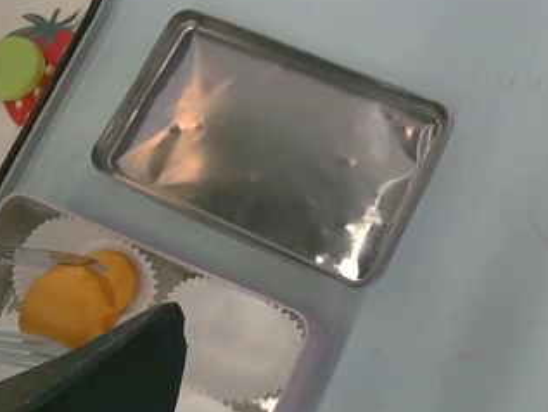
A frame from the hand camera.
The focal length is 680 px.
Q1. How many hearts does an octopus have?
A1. An octopus has three hearts.

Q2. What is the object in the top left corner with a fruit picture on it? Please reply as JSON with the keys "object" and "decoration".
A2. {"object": "tray", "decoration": "strawberry"}

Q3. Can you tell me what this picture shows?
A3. An empty shiny metal tray sits on a pale blue surface, with a second tray holding orange-yellow rounded items on white fluted paper at the lower left and part of a strawberry-decorated tray with a green round item at the upper left.

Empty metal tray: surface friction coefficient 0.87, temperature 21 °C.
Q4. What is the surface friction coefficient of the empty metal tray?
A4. The empty metal tray's surface friction coefficient is 0.87.

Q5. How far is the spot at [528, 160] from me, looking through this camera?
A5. Roughly 14.3 in

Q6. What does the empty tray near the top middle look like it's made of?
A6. It looks like it's made of shiny metal.

